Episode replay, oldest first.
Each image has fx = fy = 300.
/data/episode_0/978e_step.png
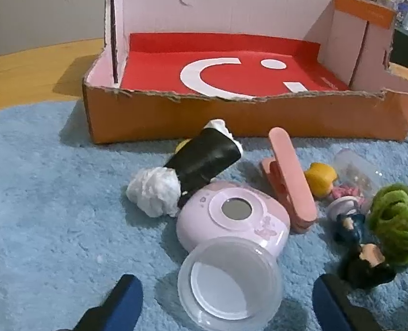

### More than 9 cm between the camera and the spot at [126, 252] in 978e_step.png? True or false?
true

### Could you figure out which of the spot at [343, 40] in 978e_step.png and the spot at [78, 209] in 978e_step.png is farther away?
the spot at [343, 40] in 978e_step.png

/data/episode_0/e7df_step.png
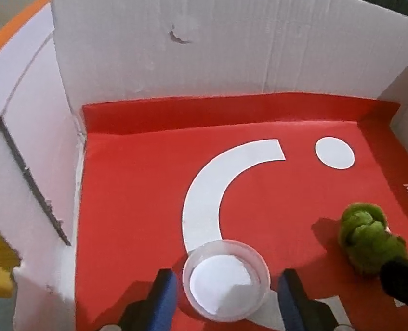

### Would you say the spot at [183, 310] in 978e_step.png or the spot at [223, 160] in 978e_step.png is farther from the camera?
the spot at [223, 160] in 978e_step.png

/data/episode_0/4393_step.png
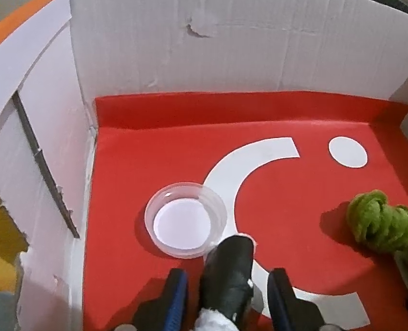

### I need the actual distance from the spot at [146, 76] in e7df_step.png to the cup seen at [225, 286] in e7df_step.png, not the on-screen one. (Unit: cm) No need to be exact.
~13 cm

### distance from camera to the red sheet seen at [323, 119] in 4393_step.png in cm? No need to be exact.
~22 cm

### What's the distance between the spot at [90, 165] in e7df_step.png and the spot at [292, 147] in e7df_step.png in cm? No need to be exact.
~14 cm

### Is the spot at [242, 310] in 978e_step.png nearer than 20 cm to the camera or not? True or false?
true

